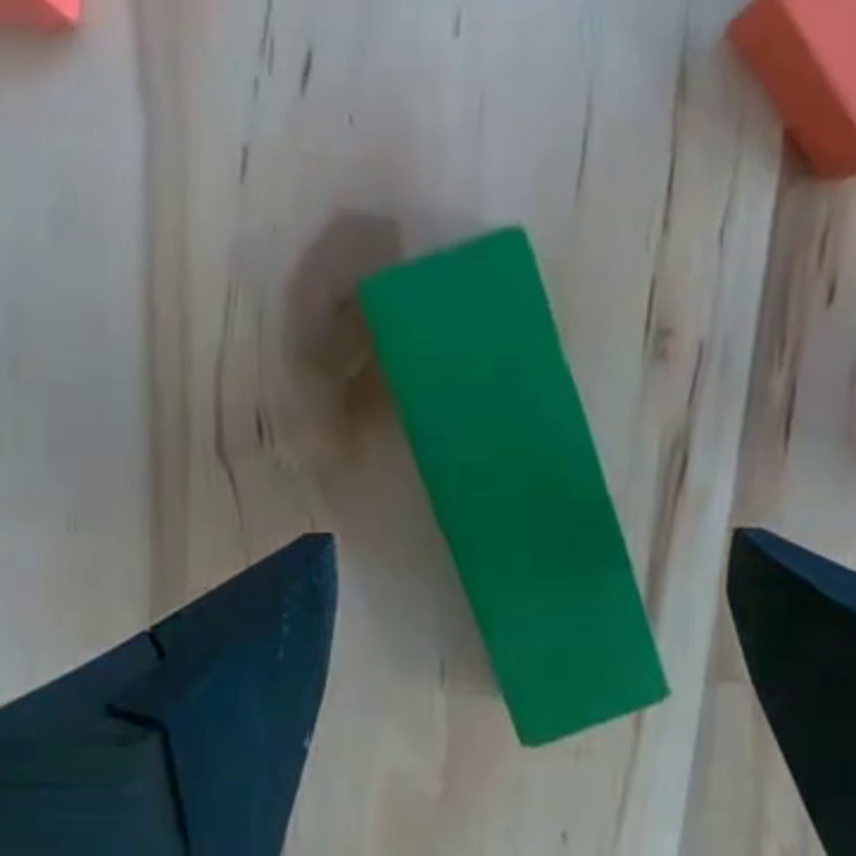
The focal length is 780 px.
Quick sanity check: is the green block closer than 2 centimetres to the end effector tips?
yes
